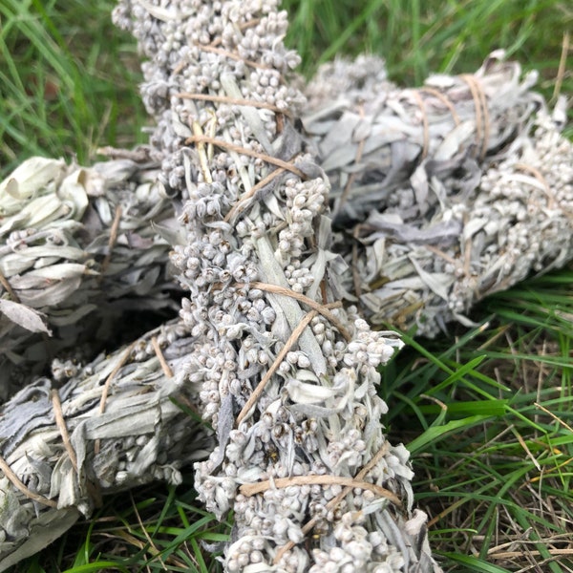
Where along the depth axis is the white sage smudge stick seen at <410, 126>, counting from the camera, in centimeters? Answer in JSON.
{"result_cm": 27.8}
